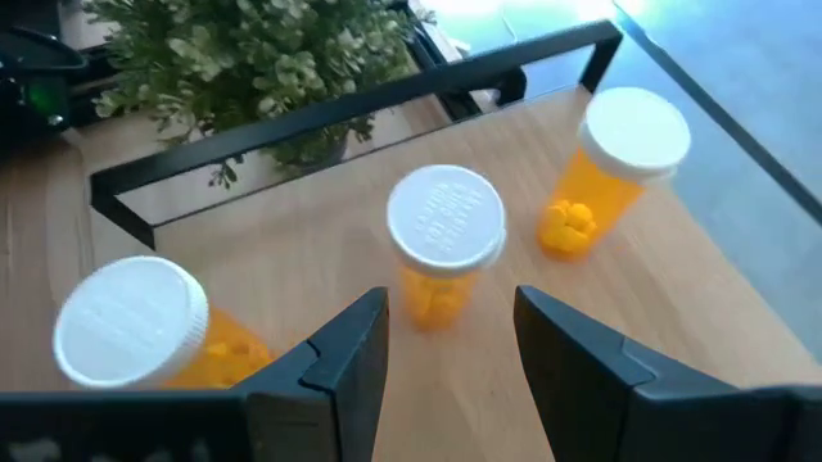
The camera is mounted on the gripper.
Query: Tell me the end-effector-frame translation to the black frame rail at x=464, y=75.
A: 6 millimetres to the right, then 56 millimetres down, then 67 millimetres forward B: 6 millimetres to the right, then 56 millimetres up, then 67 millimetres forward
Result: B
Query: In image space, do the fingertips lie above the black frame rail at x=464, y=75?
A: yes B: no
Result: B
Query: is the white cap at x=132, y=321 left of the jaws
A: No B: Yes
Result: B
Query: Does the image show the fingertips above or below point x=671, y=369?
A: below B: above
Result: B
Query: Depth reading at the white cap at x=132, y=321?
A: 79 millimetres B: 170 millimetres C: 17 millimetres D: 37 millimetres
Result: A
